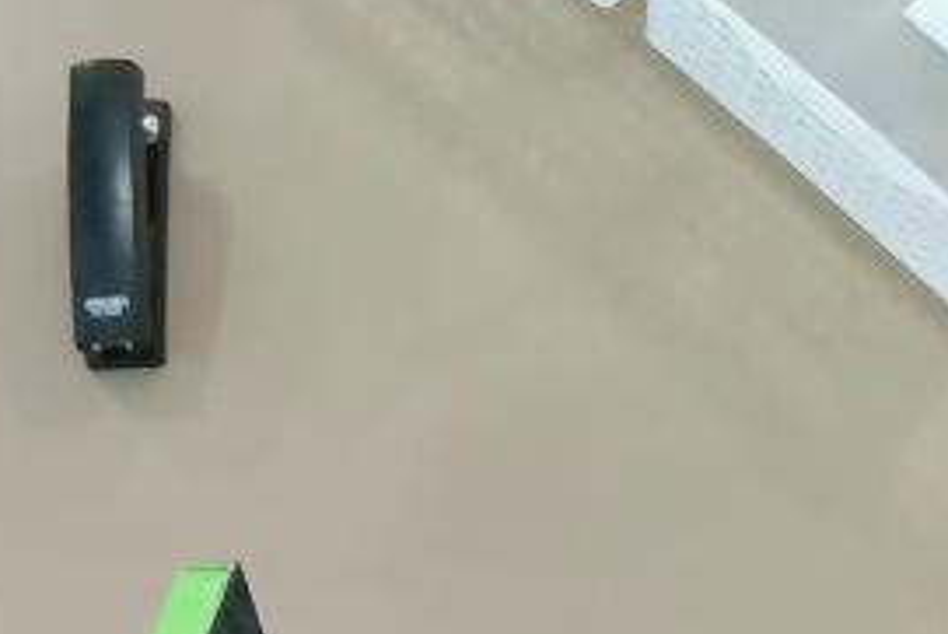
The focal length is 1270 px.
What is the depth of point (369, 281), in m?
0.516
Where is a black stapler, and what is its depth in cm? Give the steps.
Location: (124, 131)
Edge pixels: (118, 61), (118, 366)
Size in pixels = 366 - 61 = 305 px
Real size ≈ 11.9 cm
Depth = focal length × real size / size in pixels = 1270 × 11.9 / 305 = 49.6 cm
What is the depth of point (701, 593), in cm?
47.1
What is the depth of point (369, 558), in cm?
47.1
